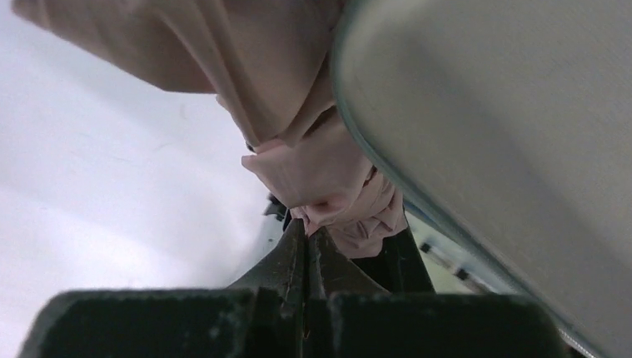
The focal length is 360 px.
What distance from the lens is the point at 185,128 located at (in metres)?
0.81

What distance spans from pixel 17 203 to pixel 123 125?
0.851 ft

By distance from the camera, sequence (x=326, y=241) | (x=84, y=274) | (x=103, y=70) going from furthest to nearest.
(x=84, y=274) → (x=103, y=70) → (x=326, y=241)

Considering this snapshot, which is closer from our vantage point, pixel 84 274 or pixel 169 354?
pixel 169 354

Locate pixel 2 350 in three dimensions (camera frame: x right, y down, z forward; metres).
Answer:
(-0.716, 0.390, 0.787)

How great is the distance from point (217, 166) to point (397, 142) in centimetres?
84.9

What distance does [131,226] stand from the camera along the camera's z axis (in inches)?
32.73

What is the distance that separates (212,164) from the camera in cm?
87.5

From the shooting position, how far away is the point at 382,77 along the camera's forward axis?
0.07m

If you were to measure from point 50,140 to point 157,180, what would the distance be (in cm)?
22.1

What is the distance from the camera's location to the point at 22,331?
2.607 feet

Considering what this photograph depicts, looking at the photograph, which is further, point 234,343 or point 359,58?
point 359,58

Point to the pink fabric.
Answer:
(330, 188)

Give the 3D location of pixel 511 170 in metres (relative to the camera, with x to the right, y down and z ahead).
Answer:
(0.044, -0.002, 0.081)

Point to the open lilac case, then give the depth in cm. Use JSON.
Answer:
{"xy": [517, 147], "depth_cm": 7.8}

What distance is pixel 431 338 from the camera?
1.24 inches

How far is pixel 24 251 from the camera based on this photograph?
73.9 cm

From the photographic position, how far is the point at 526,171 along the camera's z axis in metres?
0.08

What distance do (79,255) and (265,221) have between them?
0.45m
